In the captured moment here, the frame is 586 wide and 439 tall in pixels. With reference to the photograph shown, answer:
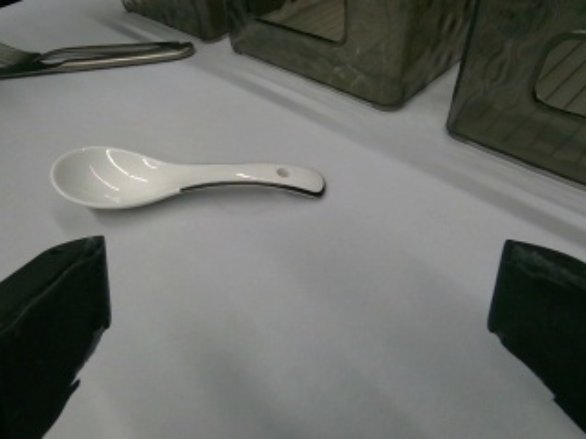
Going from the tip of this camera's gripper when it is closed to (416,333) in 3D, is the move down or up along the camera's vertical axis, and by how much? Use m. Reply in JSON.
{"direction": "down", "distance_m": 0.033}

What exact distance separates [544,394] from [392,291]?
53 millimetres

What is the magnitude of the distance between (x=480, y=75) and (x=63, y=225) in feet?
0.700

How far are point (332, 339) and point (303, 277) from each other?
0.094 feet

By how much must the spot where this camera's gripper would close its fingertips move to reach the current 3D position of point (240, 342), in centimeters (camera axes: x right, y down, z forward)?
(-1.8, 3.9, 3.3)

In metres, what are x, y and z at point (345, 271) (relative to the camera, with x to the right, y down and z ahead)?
(0.020, 0.021, 0.162)

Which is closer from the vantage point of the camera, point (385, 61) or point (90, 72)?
point (385, 61)

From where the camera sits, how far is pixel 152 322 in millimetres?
154

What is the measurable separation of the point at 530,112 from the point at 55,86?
316 mm

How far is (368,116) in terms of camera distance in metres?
0.229

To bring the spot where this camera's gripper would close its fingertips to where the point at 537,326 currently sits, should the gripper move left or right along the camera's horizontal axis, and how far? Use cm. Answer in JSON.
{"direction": "right", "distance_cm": 4.6}

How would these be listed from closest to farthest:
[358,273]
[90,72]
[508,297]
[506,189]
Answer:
[508,297] < [358,273] < [506,189] < [90,72]

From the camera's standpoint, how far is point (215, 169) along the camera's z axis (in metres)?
0.197

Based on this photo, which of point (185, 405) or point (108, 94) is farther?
point (108, 94)

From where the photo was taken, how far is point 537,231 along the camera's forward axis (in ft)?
0.543

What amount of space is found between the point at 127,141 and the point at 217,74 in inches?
3.37

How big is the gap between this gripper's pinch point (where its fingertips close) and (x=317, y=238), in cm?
6.3

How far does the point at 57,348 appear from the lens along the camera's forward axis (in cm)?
6.2

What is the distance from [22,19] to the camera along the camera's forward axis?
40.3cm

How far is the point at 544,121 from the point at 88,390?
21.1 centimetres

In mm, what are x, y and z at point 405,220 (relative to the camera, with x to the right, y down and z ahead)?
(48, 0, 176)

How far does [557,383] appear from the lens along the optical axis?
75 millimetres

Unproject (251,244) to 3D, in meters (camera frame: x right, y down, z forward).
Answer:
(-0.019, 0.011, 0.176)

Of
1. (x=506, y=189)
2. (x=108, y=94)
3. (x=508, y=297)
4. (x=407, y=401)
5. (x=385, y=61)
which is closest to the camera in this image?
(x=508, y=297)

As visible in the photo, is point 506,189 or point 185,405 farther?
point 506,189

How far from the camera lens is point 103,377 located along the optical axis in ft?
0.460

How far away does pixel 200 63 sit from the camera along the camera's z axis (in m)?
0.295
